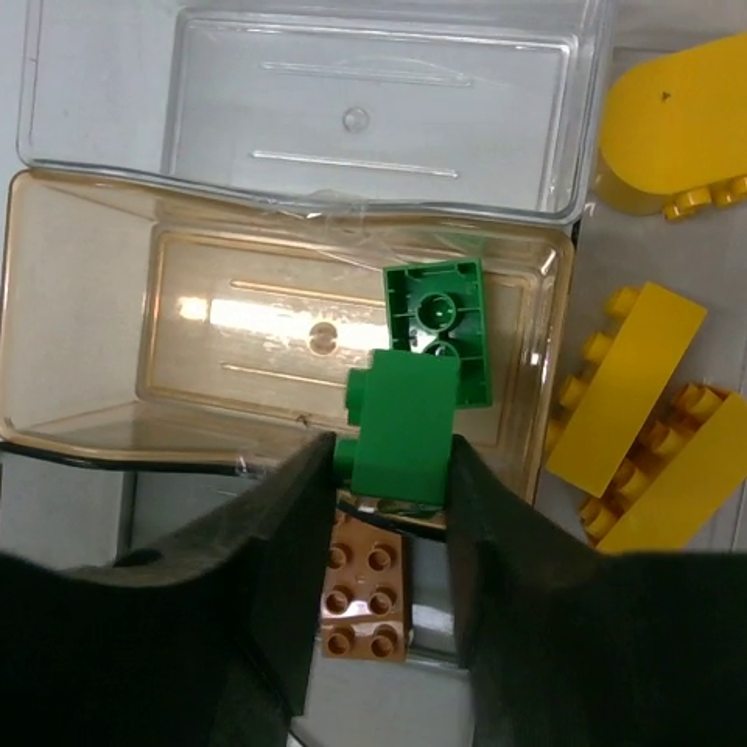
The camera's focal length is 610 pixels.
how far do the fingers have to go forward to get to the tan bin seen at x=136, y=344
Give it in inches.
Answer:
~3.0 inches.
Distance, please: fingertips to the green brick seen at x=402, y=425. Give it in inches.
Answer:
~0.9 inches.
Operator question: is the tan bin seen at x=136, y=344 on the right of the gripper?
Answer:
No.
